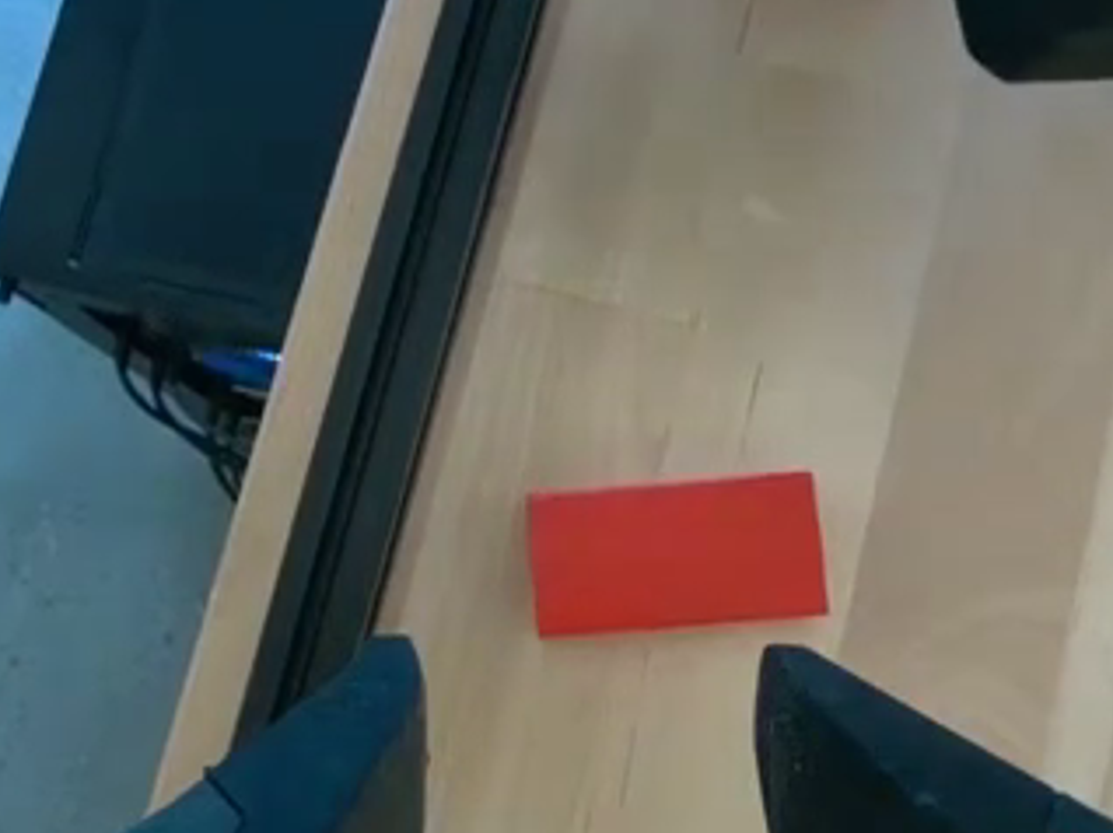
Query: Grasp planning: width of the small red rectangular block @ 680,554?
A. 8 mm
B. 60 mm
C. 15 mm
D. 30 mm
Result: D
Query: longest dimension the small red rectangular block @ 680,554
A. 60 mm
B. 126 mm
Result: A
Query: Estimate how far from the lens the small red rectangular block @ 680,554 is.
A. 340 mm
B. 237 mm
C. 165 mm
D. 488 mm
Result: B
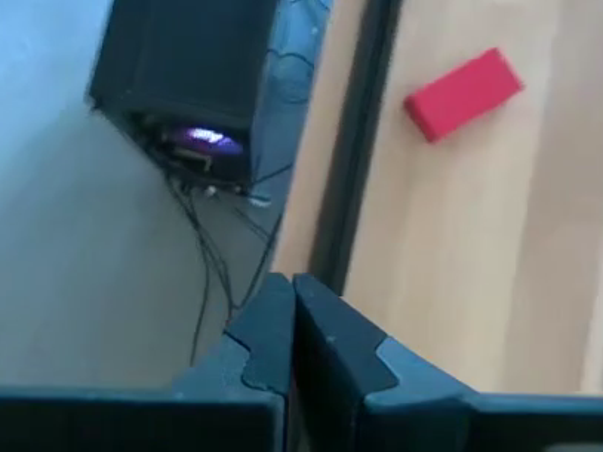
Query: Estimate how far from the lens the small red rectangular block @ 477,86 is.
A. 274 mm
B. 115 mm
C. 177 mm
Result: A
